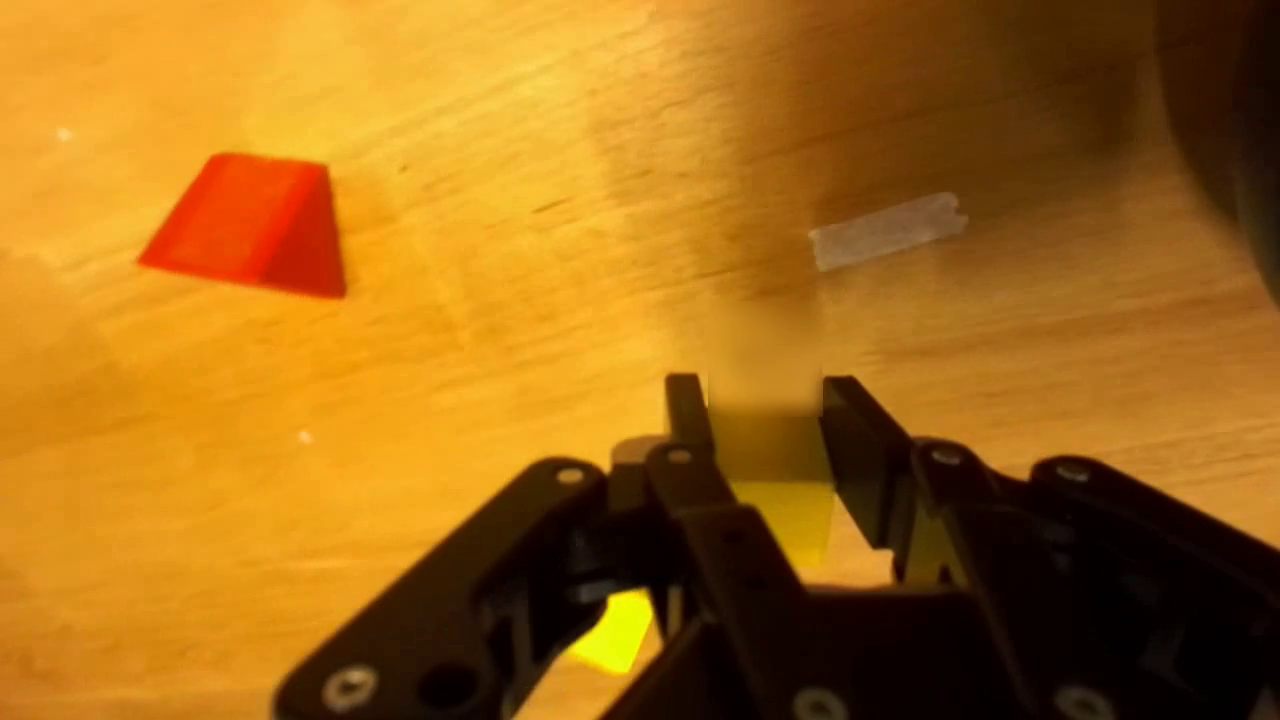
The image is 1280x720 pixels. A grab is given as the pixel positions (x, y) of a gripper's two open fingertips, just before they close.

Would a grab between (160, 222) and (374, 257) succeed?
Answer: Yes

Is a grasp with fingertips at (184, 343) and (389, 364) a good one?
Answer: No

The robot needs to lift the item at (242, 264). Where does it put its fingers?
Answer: [[151, 214], [382, 259]]

